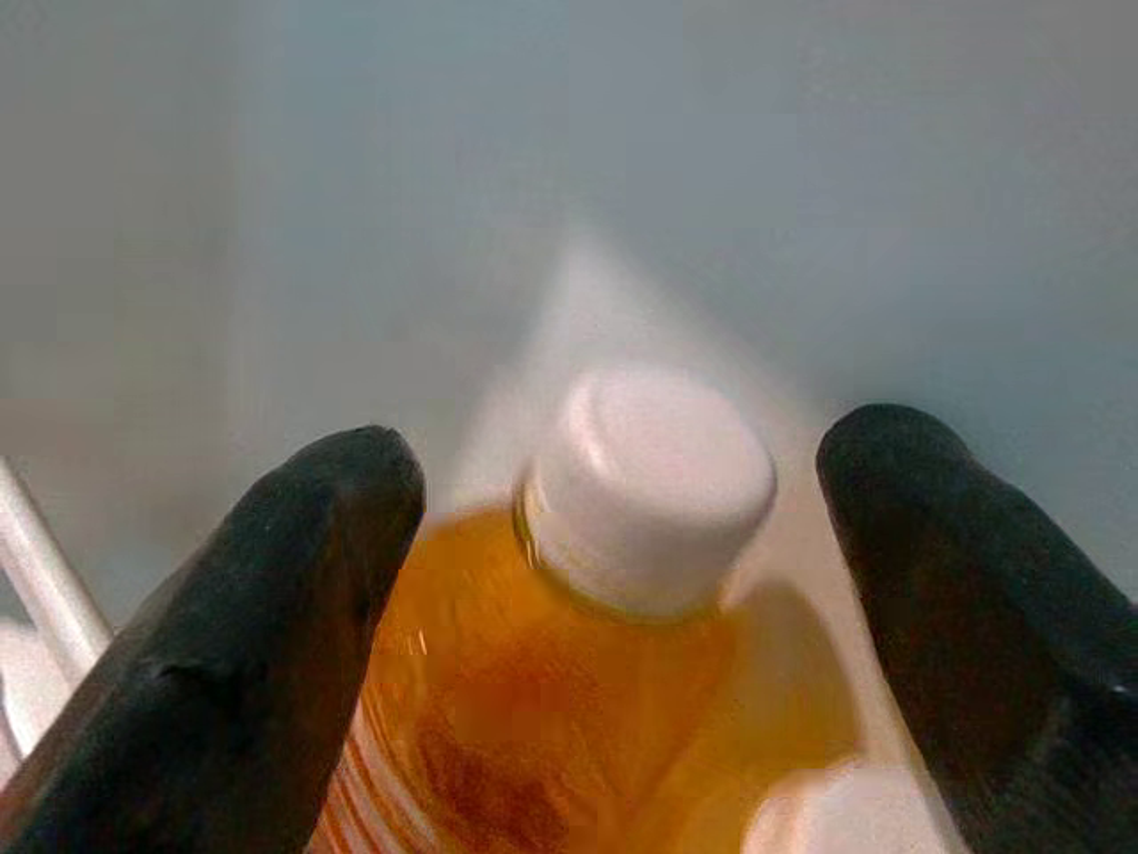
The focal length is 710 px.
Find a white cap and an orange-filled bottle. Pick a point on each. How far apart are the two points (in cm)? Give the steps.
White cap: pixel (649, 488), depth: about 8.1 cm
Orange-filled bottle: pixel (534, 746), depth: about 8.6 cm
Gap in the image plane: about 3.5 cm
Depth gap = 8.6 - 8.1 = 0.5 cm
Total distance = sqrt(gap in the image plane^2 + depth gap^2) = sqrt(3.5^2 + 0.5^2) = 3.5 cm
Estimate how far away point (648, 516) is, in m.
0.080
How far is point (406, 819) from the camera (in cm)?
8.8
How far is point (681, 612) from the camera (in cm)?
9.0
